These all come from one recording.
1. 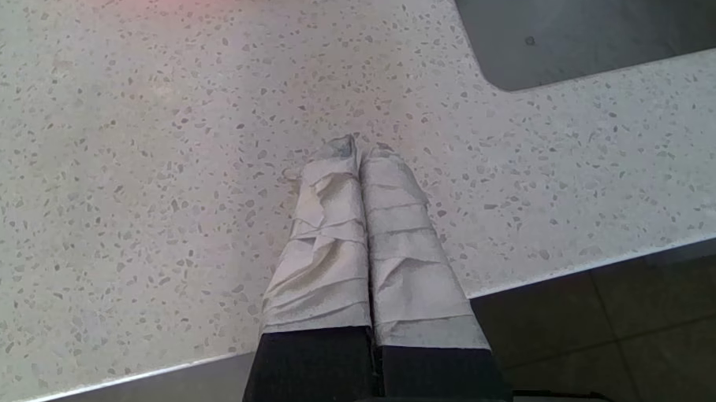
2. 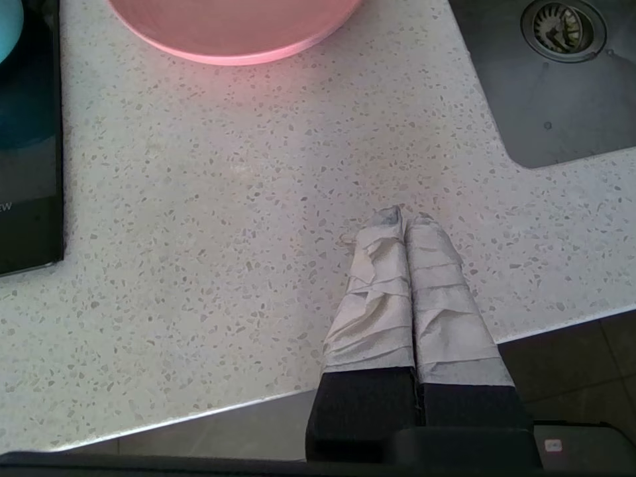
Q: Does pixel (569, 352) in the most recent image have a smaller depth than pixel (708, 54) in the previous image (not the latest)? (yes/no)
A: No
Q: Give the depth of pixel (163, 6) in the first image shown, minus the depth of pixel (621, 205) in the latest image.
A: 0.039m
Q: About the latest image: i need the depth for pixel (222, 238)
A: Around 0.276m
